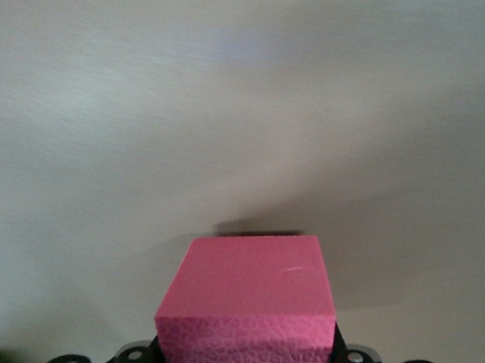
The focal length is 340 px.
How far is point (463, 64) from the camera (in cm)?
14.2
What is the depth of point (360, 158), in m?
0.160
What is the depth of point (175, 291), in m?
0.121
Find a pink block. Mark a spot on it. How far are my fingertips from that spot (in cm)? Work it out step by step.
Where the fingertips would meet: at (254, 334), depth ≈ 16.4 cm
Pink block: at (246, 315), depth ≈ 10.9 cm
Ahead = object depth - fingertip depth = 10.9 - 16.4 = -5.5 cm
Right of the fingertips ≈ 0.1 cm
Down from the fingertips ≈ -2.7 cm
Straight-line distance = √(ahead² + right² + down²) = √((-5.5)² + 0.1² + (-2.7)²) = 6.1 cm
